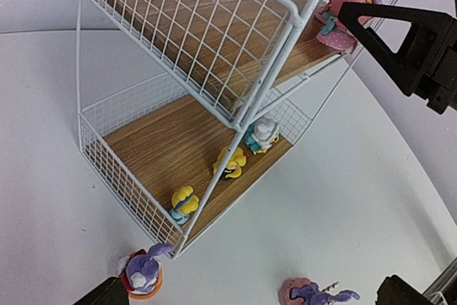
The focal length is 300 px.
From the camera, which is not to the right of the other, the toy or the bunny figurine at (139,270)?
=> The bunny figurine
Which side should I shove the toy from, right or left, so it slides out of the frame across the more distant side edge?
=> Right
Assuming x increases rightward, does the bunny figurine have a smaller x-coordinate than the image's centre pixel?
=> Yes
